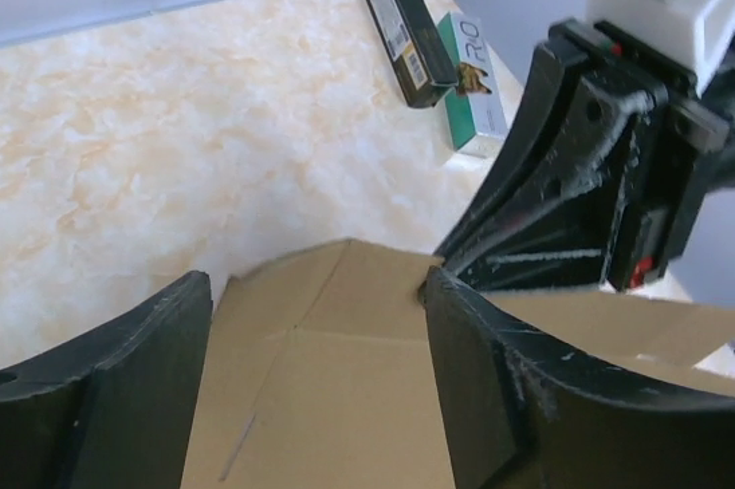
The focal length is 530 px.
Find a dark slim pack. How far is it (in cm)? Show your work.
Location: (420, 60)
Endpoints: (384, 41), (432, 22)
Size in the image = √((432 − 384)² + (41 − 22)²) = 52 px
True size ≈ 6.0 cm
Distance = focal length × true size ÷ size in the image = 530 × 6.0 ÷ 52 = 61.2 cm
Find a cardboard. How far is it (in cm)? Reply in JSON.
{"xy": [319, 438], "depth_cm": 29.4}
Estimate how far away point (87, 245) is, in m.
0.41
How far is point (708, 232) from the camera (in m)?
0.66
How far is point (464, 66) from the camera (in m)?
0.61
